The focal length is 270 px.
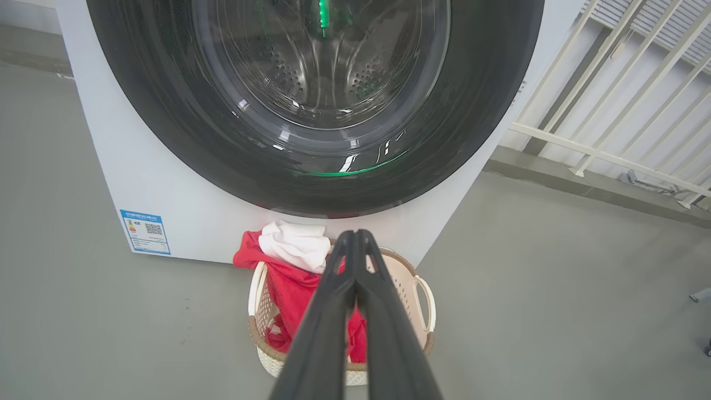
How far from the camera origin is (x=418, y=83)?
1.269 feet

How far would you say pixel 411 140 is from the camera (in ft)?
1.374

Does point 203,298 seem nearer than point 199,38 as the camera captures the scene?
No

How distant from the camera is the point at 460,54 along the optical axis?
35.1 cm

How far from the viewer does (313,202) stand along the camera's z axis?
449 mm

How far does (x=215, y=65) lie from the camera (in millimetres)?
342

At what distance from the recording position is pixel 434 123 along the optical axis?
402 millimetres

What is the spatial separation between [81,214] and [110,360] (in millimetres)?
312

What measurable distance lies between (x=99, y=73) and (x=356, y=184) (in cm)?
35.8

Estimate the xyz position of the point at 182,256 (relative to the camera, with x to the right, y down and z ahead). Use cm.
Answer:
(-33.5, 8.4, 51.6)

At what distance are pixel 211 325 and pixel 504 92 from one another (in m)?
0.584

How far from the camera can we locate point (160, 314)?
17.80 inches

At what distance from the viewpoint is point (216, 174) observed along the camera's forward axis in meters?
0.392

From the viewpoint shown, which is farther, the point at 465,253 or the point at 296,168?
the point at 465,253

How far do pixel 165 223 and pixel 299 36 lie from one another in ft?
1.228

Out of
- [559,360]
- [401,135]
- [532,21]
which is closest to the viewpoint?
[532,21]

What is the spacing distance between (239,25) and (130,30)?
119mm

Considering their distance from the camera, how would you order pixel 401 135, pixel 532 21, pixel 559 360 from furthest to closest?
pixel 559 360 > pixel 401 135 > pixel 532 21

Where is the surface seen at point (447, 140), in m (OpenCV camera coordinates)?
(0.136, -0.108, 0.402)

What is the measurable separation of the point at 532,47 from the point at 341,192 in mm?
312

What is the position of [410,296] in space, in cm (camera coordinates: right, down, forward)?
(11.2, 17.2, 55.7)

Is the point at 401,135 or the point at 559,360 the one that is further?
the point at 559,360

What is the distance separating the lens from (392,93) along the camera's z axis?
0.404 metres
